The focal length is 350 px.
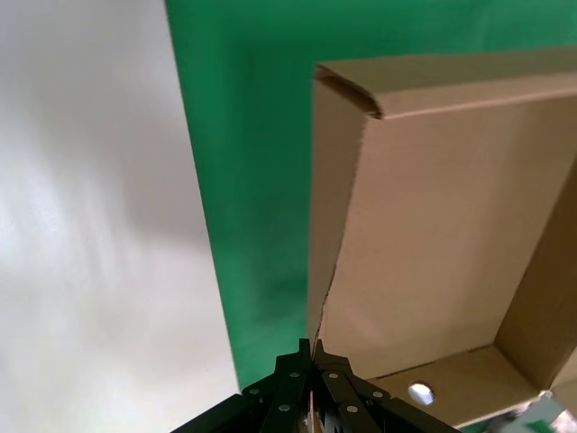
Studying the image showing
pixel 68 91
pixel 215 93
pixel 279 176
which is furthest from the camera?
pixel 279 176

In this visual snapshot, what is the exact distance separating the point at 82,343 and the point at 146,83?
185 mm

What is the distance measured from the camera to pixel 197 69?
228 mm

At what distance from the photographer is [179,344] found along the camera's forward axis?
288 mm

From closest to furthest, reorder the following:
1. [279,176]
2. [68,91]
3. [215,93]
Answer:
1. [68,91]
2. [215,93]
3. [279,176]

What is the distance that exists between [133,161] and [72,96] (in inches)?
1.92

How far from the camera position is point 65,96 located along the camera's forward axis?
0.198 m

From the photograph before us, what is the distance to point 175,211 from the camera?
0.250 m

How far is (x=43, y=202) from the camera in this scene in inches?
8.24

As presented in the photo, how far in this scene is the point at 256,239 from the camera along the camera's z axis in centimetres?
28.8

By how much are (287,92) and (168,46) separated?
0.284 feet

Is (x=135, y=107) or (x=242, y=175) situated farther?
(x=242, y=175)

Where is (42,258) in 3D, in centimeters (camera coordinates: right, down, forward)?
(-15.5, 2.5, 21.9)

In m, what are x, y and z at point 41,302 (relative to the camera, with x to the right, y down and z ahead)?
(-0.161, 0.054, 0.227)

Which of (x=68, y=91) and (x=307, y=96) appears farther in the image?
(x=307, y=96)

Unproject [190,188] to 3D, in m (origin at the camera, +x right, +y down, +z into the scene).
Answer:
(-0.070, -0.022, 0.249)

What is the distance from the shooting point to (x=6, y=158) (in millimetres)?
194

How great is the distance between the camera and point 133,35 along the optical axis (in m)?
0.205

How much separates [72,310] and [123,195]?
0.088 meters

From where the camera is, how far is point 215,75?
23.4cm

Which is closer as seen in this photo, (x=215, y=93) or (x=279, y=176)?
(x=215, y=93)

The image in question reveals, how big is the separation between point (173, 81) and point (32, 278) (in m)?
0.152

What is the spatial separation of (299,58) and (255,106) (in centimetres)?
4.9
